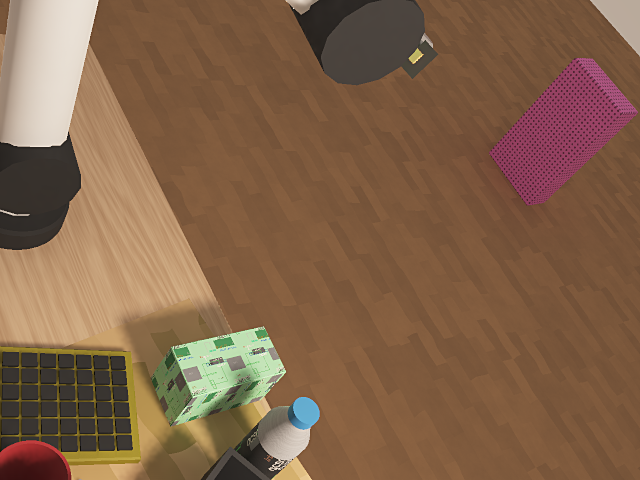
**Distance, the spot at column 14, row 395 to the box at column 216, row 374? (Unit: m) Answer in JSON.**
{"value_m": 0.208}

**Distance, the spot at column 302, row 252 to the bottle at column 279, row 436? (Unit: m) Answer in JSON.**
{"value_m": 1.595}

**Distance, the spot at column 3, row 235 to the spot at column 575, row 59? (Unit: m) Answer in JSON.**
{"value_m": 2.515}

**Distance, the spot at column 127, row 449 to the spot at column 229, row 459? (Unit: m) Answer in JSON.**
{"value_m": 0.109}

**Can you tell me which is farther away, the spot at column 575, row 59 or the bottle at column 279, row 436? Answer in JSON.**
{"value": "spot at column 575, row 59"}

